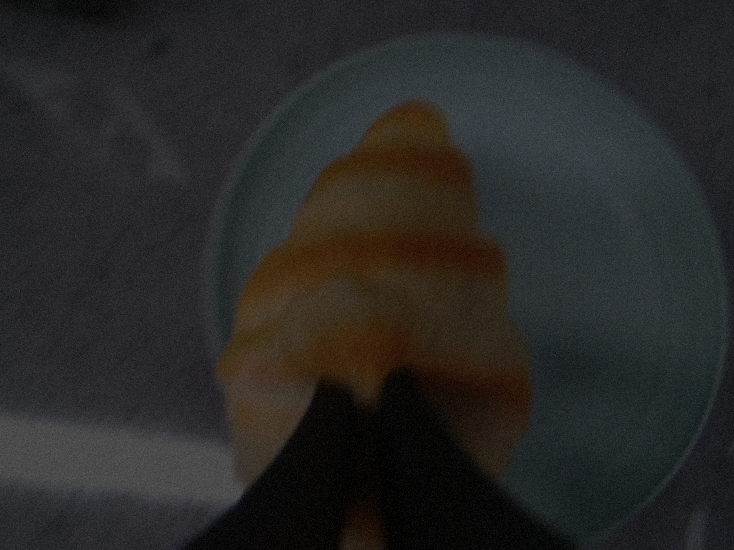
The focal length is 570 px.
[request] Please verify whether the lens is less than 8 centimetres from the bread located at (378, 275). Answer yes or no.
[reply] No
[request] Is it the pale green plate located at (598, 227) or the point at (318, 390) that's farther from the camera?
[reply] The pale green plate located at (598, 227)
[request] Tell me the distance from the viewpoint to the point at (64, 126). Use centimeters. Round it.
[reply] 23 centimetres
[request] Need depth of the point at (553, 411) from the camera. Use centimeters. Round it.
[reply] 24 centimetres
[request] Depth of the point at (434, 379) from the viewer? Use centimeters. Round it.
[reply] 12 centimetres
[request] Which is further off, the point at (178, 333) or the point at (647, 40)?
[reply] The point at (647, 40)
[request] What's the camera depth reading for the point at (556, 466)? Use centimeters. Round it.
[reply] 23 centimetres
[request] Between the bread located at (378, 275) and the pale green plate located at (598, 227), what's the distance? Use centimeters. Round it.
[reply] 16 centimetres
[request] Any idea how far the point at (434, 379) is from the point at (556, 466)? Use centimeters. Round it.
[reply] 14 centimetres
